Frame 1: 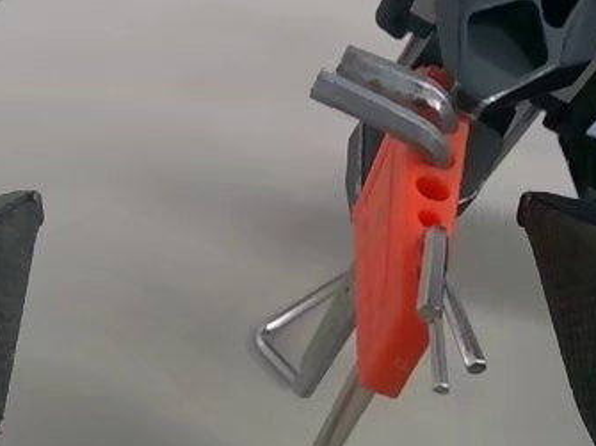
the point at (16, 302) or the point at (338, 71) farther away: point at (338, 71)
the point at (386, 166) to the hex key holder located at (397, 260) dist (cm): 2.1
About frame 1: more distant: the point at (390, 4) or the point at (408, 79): point at (390, 4)
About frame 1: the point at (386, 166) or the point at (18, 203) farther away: point at (386, 166)
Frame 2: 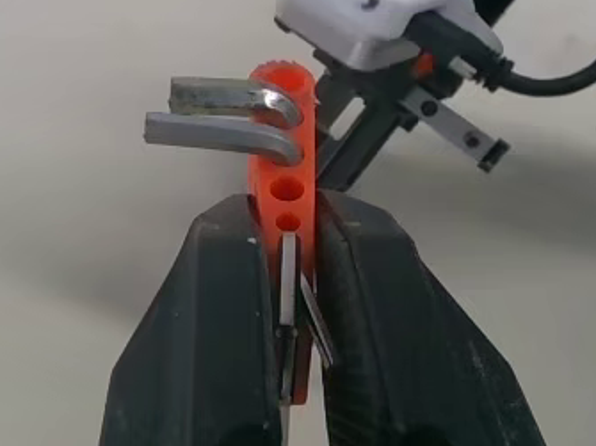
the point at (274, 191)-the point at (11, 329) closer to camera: point at (274, 191)
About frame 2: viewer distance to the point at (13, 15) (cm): 37.9
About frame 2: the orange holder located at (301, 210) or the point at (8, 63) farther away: point at (8, 63)
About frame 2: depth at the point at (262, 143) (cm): 9.5
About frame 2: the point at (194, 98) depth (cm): 9.7
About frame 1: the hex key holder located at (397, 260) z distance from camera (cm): 10.5
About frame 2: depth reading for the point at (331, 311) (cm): 7.8
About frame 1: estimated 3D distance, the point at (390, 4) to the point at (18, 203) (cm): 10.7
